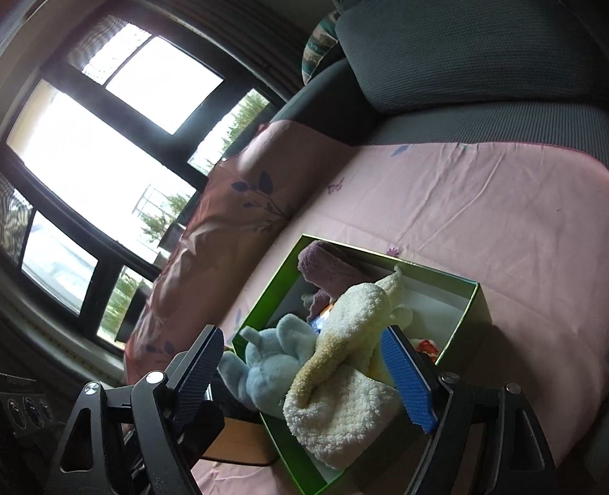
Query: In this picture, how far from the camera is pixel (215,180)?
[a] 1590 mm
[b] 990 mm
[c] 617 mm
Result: c
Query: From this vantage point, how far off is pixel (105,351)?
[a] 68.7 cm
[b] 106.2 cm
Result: b
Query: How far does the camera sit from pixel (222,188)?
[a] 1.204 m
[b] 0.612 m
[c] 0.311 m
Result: b
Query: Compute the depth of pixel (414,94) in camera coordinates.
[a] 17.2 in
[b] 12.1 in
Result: a
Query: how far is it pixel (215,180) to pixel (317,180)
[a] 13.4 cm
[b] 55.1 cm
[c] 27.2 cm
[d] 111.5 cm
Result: c
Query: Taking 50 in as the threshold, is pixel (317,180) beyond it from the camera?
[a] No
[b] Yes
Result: a
